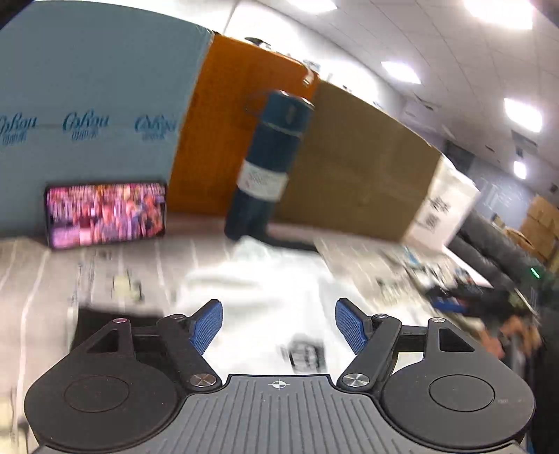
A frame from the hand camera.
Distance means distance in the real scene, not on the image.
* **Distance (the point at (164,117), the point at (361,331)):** 299 mm
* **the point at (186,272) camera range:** 276 mm
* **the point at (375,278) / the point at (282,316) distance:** 206 mm
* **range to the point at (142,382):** 54 mm
